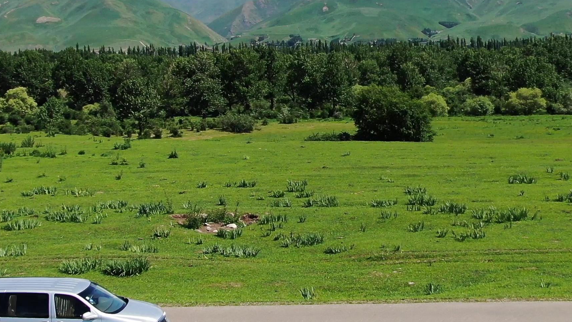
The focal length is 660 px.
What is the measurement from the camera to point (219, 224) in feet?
115

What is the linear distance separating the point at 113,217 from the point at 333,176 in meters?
20.0

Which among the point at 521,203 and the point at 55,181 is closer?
the point at 521,203

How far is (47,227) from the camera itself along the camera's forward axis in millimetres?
34502

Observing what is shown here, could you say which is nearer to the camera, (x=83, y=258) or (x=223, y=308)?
(x=223, y=308)

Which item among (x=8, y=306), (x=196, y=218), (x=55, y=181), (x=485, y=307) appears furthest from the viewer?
(x=55, y=181)

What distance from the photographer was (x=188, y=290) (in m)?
22.1

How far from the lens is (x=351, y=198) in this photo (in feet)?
136

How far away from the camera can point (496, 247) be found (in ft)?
91.3

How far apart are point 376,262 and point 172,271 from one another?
7.93m

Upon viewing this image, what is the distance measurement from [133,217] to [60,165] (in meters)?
25.5

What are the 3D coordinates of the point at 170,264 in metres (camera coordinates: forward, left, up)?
(26.28, 4.55, -4.01)

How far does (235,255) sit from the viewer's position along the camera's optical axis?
28109 millimetres

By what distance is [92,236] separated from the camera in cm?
3230

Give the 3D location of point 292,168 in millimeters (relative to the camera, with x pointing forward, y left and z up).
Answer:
(56874, -505, -642)

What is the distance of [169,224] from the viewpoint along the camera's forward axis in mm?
34636

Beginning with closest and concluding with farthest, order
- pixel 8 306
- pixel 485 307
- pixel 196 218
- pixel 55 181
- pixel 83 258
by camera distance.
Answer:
pixel 8 306, pixel 485 307, pixel 83 258, pixel 196 218, pixel 55 181

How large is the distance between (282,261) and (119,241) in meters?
8.35

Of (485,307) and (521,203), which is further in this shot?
(521,203)

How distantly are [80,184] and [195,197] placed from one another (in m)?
11.0

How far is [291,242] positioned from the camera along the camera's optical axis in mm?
30269

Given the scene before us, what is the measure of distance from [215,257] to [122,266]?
437 cm

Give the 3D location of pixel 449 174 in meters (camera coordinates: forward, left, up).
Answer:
(51.58, -12.65, -1.04)
